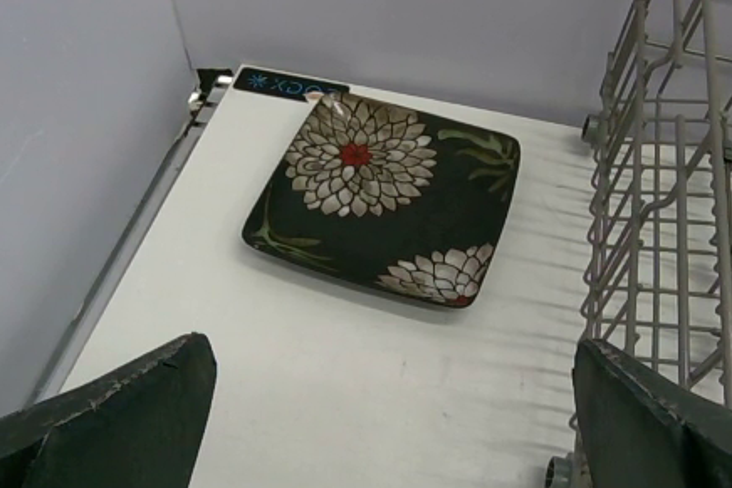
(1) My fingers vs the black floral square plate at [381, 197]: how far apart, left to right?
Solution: 2.4 cm to the left
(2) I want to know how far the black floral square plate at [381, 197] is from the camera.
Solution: 56.0 cm
